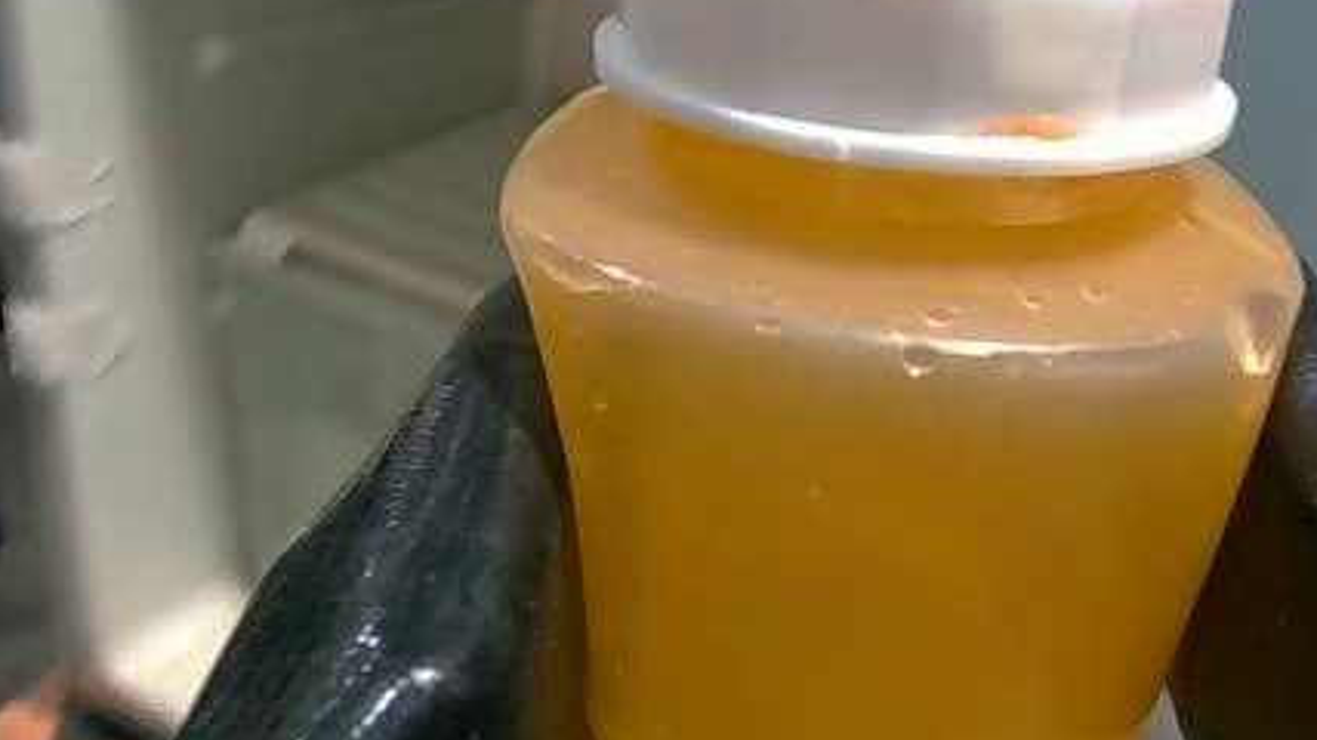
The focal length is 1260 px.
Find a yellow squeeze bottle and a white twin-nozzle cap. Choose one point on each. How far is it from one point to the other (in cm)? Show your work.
Yellow squeeze bottle: pixel (914, 319), depth ≈ 5.9 cm
White twin-nozzle cap: pixel (852, 7), depth ≈ 5.9 cm
Gap across the image ≈ 1.5 cm
Depth gap = 5.9 - 5.9 = 0.0 cm
Straight-line distance = √(gap across the image² + depth gap²) = √(1.5² + 0.0²) = 1.5 cm
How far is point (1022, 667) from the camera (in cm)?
6.8
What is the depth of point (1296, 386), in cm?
6.9
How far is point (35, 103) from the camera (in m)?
0.523
